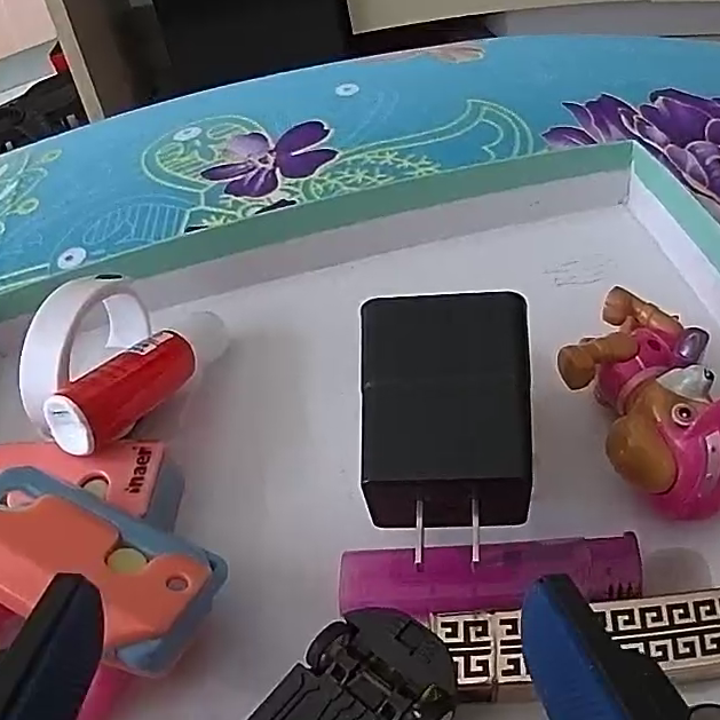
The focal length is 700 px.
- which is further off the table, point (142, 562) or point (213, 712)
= point (142, 562)
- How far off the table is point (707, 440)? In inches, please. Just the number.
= 1.4
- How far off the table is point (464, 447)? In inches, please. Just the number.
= 2.0
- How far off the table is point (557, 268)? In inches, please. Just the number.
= 0.0
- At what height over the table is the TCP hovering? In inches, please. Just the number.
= 2.2
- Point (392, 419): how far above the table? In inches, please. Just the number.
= 2.0
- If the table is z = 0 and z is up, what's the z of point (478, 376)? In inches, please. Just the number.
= 2.1
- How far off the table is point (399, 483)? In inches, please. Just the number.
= 1.9
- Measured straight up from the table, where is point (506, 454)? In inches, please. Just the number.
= 1.9
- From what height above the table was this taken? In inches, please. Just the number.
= 7.0
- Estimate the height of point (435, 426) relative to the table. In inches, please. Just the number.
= 2.0
